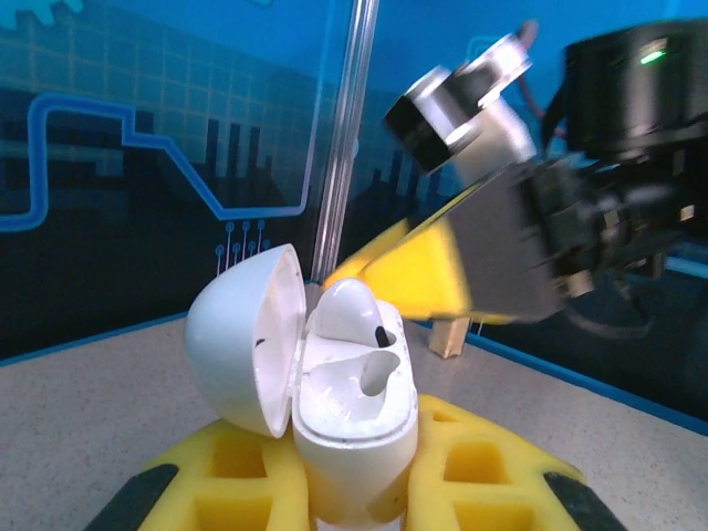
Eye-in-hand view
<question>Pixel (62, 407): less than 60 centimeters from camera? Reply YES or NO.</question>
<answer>YES.</answer>
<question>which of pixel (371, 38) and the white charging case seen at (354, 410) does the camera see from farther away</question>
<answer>Pixel (371, 38).</answer>
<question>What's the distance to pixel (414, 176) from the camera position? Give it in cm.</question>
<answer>84.1 centimeters.</answer>
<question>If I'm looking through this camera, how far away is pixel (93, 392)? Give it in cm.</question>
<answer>45.2 centimeters.</answer>
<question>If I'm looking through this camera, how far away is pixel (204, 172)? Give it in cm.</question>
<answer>66.4 centimeters.</answer>
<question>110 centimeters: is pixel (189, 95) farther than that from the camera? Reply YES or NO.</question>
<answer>NO.</answer>
